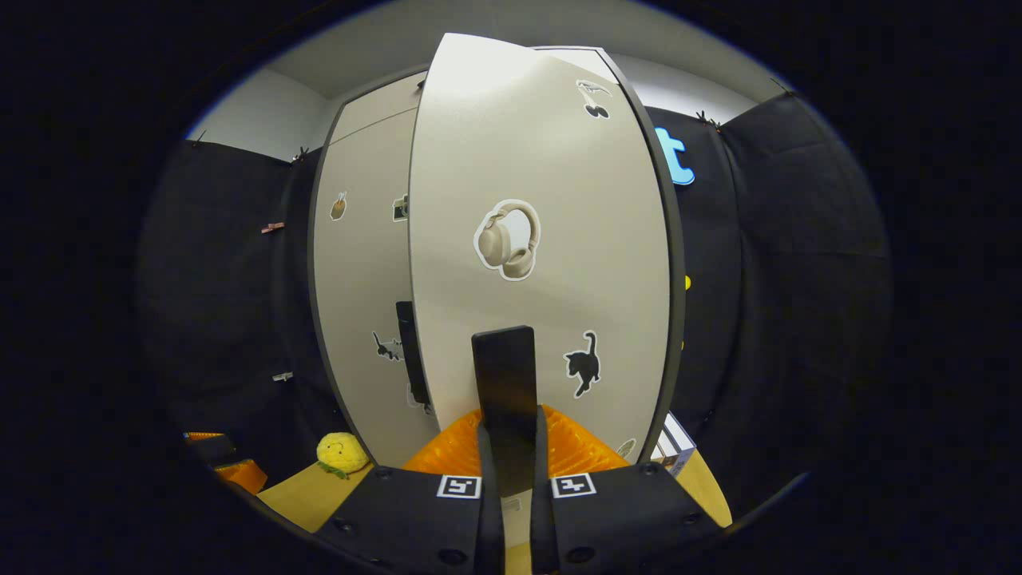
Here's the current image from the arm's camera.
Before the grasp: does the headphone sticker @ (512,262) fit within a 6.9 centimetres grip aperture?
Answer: yes
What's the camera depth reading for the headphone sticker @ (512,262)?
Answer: ~12.9 centimetres
